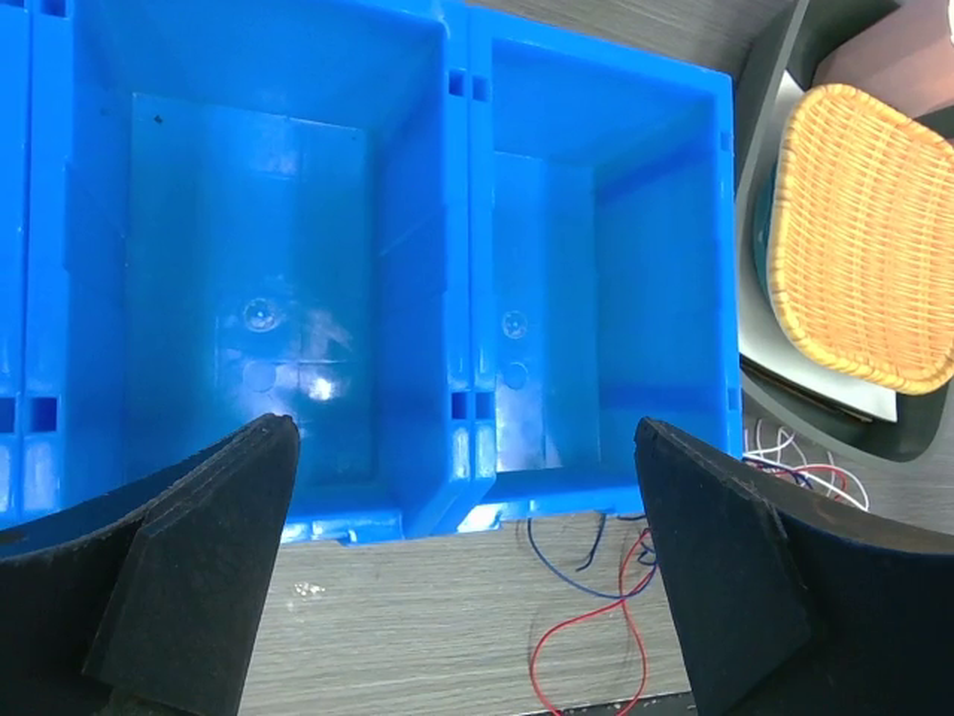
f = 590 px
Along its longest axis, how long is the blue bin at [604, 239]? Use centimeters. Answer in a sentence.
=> Physically, the blue bin at [604, 239] is about 22.3 cm in length.
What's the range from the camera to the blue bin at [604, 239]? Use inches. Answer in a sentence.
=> The camera sees the blue bin at [604, 239] at a depth of 15.0 in.
